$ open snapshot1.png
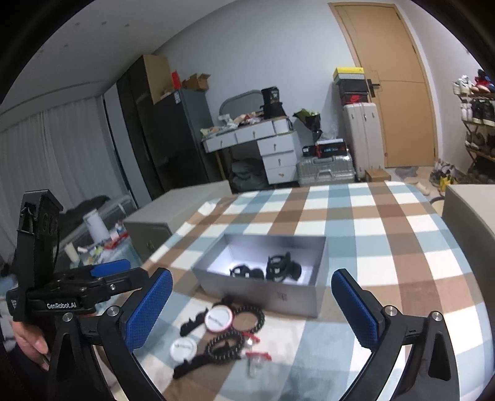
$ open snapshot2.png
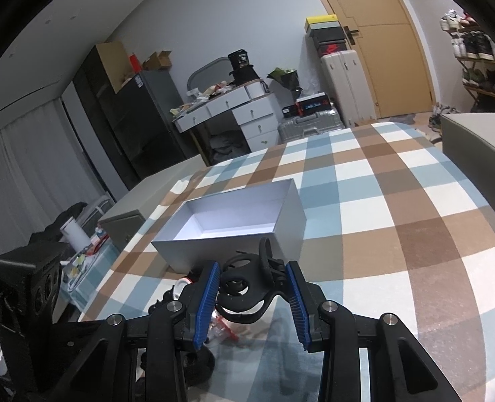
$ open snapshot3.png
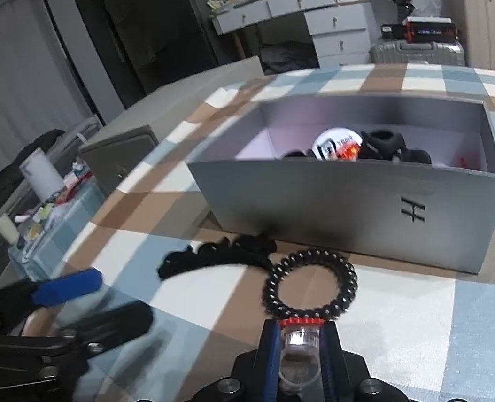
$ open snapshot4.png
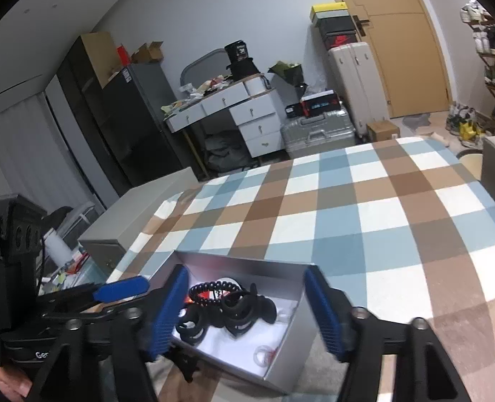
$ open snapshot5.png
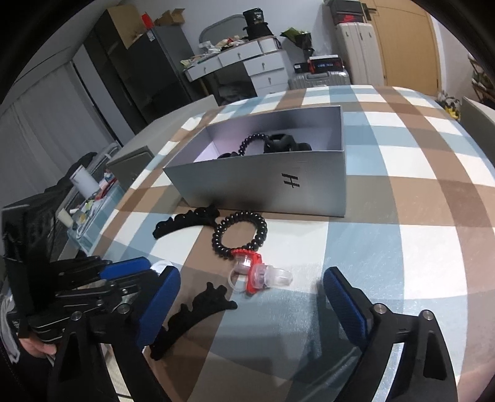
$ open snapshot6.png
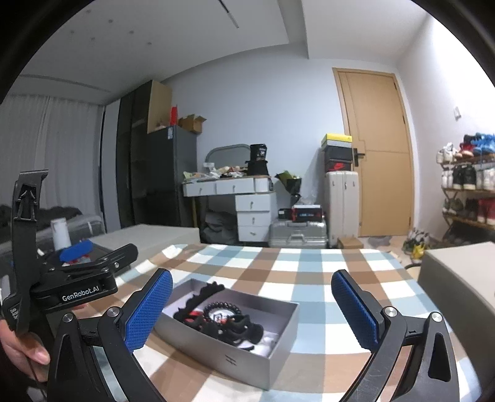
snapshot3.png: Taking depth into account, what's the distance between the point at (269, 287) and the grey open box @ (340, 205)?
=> 6 centimetres
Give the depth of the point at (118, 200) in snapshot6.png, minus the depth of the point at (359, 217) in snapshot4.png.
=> 213 centimetres
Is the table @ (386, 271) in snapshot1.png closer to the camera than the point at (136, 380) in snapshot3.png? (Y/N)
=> N
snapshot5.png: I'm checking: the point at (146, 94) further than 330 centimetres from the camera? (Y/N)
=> N
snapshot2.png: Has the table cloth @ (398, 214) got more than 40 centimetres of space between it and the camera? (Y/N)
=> N
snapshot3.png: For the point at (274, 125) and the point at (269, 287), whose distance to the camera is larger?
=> the point at (274, 125)
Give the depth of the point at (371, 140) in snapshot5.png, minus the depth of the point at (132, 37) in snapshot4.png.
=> -158 centimetres
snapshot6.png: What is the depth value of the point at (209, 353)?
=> 16 centimetres
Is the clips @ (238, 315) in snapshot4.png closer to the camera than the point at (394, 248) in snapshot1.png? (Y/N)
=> Y
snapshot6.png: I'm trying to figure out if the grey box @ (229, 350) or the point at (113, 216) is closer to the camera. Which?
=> the grey box @ (229, 350)
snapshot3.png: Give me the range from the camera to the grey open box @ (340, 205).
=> 14 centimetres
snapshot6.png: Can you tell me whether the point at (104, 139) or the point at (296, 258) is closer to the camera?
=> the point at (296, 258)
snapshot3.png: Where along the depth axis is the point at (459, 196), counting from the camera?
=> 10 centimetres
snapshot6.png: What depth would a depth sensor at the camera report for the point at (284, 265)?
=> 48 centimetres
